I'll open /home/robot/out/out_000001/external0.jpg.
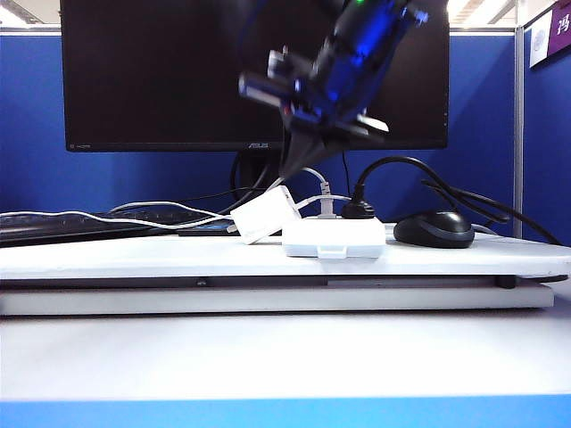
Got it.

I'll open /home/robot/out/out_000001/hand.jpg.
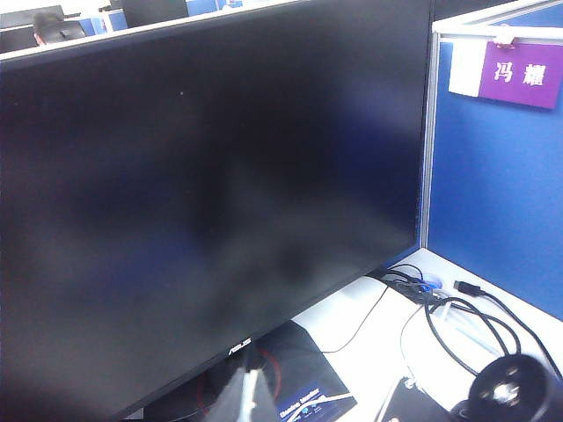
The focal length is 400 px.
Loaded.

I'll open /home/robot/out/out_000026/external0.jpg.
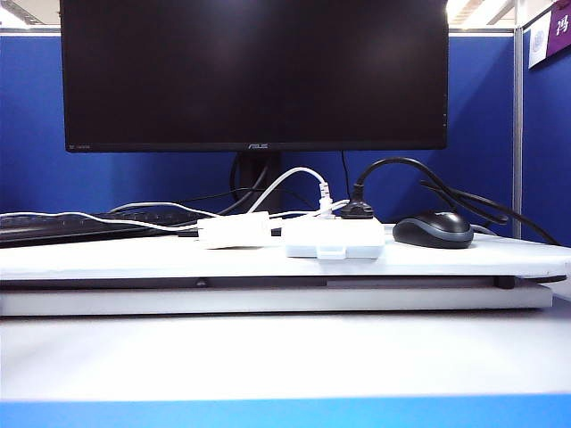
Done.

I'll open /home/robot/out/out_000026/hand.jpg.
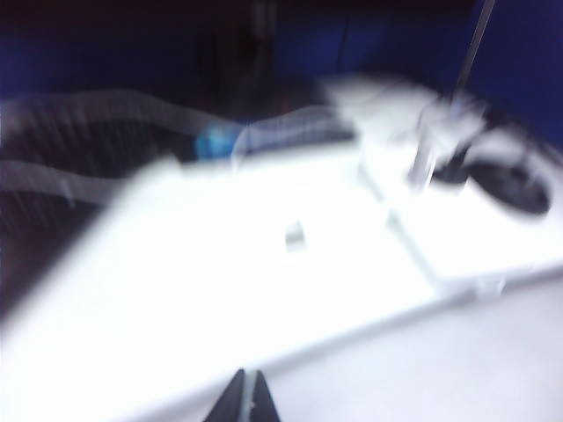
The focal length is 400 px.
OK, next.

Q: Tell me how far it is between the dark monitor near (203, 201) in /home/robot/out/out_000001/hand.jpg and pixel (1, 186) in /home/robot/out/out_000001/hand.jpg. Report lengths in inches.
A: Estimated: 6.1 inches.
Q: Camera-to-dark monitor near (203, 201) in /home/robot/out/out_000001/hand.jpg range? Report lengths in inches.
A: 14.8 inches from the camera.
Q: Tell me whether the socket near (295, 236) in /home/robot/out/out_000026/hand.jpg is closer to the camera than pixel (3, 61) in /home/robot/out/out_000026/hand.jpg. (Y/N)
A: Y
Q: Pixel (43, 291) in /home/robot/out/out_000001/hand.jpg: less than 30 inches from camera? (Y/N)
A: Y
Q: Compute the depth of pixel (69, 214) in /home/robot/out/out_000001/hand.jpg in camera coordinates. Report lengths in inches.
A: Somewhere near 12.3 inches.
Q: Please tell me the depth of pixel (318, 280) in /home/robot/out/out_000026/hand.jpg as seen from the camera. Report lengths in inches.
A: Pixel (318, 280) in /home/robot/out/out_000026/hand.jpg sits about 12.6 inches away.
